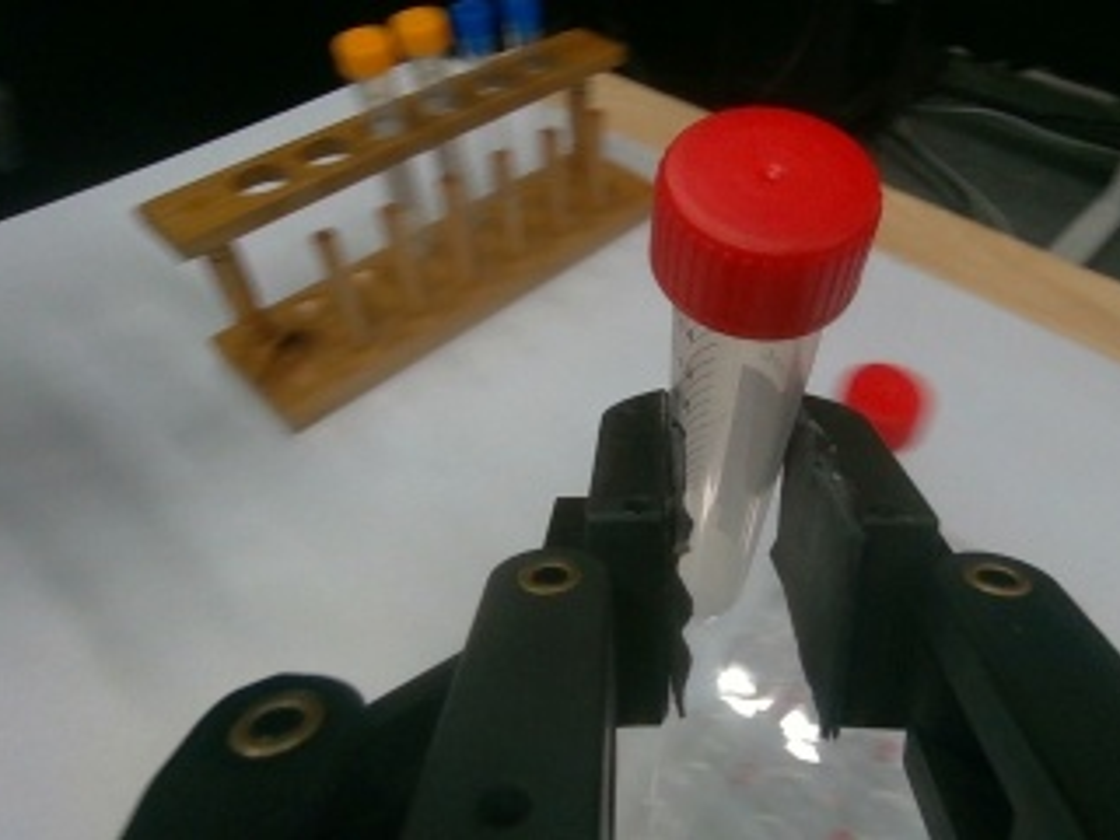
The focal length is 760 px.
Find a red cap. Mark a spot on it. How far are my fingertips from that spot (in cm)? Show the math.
Where the fingertips would meet: at (713, 463), depth ~ 11.2 cm
Red cap: at (764, 183), depth ~ 5.6 cm
Ahead = object depth - fingertip depth = 5.6 - 11.2 = -5.6 cm
Right of the fingertips ~ -0.1 cm
Down from the fingertips ~ -2.4 cm
Straight-line distance = sqrt(ahead**2 + right**2 + down**2) = sqrt((-5.6)**2 + (-0.1)**2 + (-2.4)**2) = 6.1 cm
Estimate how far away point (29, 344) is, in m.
0.360
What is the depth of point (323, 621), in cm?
27.0
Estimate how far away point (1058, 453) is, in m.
0.328
